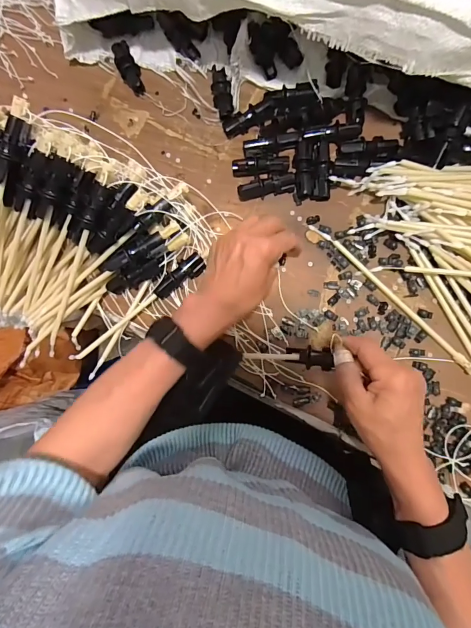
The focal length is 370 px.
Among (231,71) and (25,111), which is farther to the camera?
(231,71)

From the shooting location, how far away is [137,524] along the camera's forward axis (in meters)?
0.212

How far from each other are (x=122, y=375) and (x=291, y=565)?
0.189m

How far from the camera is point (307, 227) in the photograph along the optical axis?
1.424 feet

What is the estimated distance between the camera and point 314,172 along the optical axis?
1.389ft

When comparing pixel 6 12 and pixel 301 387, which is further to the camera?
pixel 6 12

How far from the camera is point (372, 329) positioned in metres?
0.411

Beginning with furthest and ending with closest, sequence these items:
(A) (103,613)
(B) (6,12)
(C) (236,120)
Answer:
1. (B) (6,12)
2. (C) (236,120)
3. (A) (103,613)

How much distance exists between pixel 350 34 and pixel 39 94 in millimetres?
390

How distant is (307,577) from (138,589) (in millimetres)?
91

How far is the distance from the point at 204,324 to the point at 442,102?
0.339 metres

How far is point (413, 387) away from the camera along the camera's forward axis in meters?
0.313

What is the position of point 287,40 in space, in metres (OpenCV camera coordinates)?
(0.063, -0.328, 0.429)

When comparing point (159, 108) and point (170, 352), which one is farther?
point (159, 108)

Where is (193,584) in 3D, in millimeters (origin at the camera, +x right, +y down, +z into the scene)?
(-20, 131, 186)

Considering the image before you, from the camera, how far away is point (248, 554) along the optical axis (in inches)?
8.22

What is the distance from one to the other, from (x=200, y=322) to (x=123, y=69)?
354mm

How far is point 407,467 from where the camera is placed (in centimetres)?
30.6

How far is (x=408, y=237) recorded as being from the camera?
406mm

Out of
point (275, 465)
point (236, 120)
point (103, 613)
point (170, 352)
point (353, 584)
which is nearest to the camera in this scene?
point (103, 613)

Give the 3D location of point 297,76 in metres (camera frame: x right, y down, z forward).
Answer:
(0.077, -0.294, 0.446)

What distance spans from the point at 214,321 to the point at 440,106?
0.327 meters

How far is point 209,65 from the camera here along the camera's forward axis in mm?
451
